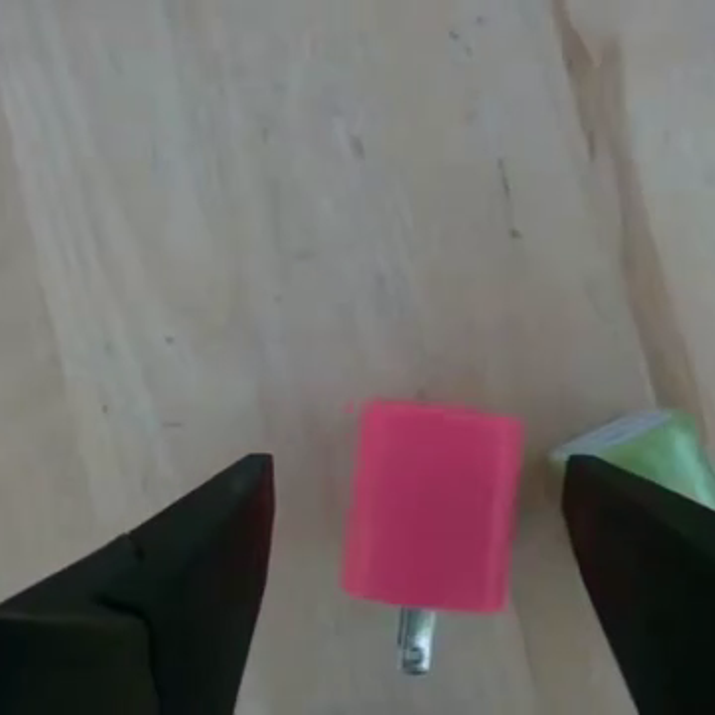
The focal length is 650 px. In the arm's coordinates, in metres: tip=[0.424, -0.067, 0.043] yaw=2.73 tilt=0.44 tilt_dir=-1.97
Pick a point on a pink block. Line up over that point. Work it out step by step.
Pink block: at (439, 453)
Where the gripper would land: (411, 469)
Error right in the image ≈ 0.005 m
Error up in the image ≈ 0.002 m
Image right, in the arm's axes = (cos(yaw), sin(yaw)) = (cos(2.73), sin(2.73)) = (-0.916, 0.400)
Image up, in the arm's axes = (-sin(yaw), cos(yaw)) = (-0.400, -0.916)
Move = error right × image right + error up × image up = 0.005 × (-0.916, 0.400) + 0.002 × (-0.400, -0.916) = (-0.005, 0.000) m
New position = tip + move = (0.424, -0.067) + (-0.005, 0.000) = (0.419, -0.067) m
Distance to move = √((-0.005)² + 0.000²) = 0.005 m
Lined up to begin with (within 0.02 m)? 0.005 < 0.02, so yes
